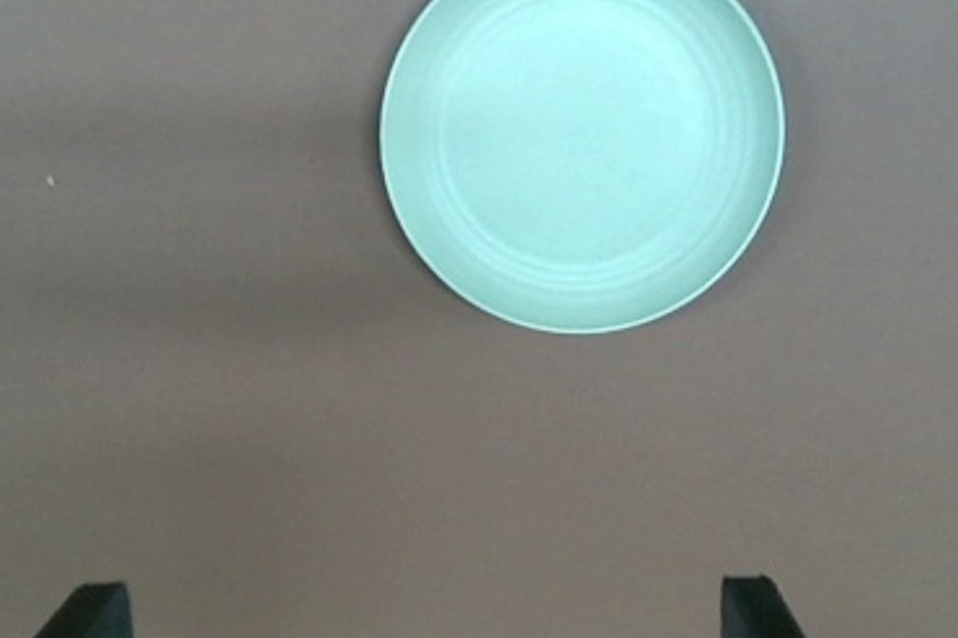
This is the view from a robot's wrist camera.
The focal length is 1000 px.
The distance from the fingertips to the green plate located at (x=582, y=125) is 16.8 inches.
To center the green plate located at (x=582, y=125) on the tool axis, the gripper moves 2.5 inches right and 2.9 inches up.
